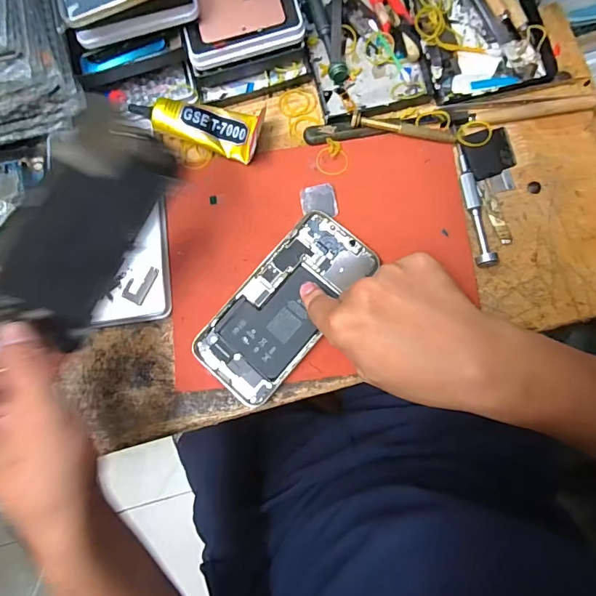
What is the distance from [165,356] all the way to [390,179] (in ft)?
0.81

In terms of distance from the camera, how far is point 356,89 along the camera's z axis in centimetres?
38.5

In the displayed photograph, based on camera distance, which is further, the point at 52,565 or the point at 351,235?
the point at 351,235

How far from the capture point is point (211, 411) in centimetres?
35.0

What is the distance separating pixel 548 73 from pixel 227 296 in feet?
1.11

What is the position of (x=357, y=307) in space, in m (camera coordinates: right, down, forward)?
(0.037, 0.006, 0.262)

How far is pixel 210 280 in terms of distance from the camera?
1.194 feet

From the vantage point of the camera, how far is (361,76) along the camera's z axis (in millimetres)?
386

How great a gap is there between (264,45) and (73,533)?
0.38 metres

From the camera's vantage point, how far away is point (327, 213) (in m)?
0.36

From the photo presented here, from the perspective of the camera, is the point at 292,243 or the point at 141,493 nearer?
the point at 292,243

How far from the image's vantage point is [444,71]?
37.8cm

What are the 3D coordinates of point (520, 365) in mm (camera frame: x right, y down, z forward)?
(127, 39, 242)

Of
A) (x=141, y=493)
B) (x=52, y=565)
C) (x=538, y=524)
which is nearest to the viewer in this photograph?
(x=52, y=565)

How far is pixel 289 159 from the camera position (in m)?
0.38

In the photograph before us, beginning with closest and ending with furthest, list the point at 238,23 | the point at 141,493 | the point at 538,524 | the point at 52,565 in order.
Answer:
the point at 52,565
the point at 538,524
the point at 238,23
the point at 141,493

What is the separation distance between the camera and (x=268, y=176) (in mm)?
376

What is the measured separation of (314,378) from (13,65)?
1.036ft

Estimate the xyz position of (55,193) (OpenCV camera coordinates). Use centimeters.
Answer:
(-14.1, -6.1, 24.7)

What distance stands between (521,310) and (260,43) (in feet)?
1.02

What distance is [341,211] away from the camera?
1.193 feet

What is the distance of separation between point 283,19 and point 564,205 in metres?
0.28
